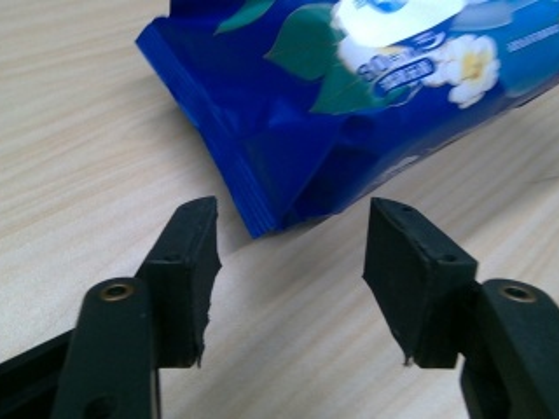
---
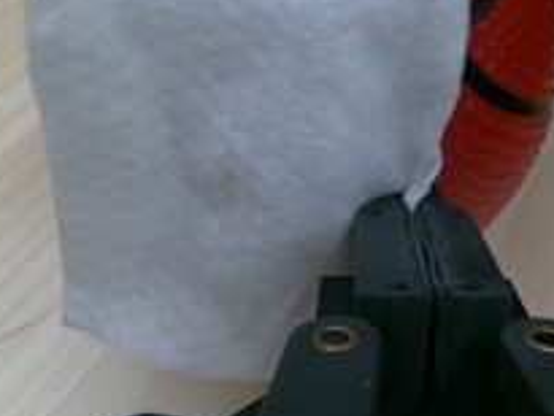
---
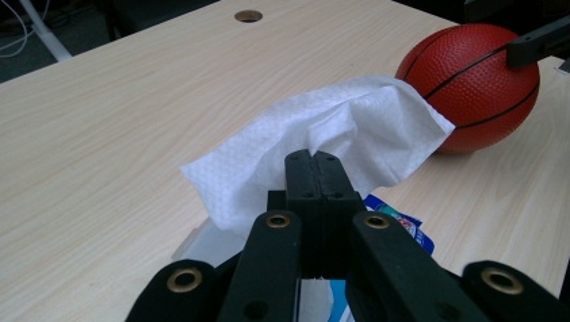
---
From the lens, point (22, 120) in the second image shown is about 0.219 m away.
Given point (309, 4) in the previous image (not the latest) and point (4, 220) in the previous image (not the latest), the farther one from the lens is point (4, 220) in the previous image (not the latest).
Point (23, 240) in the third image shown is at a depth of 0.248 m.
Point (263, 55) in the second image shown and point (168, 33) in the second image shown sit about 0.023 m from each other.
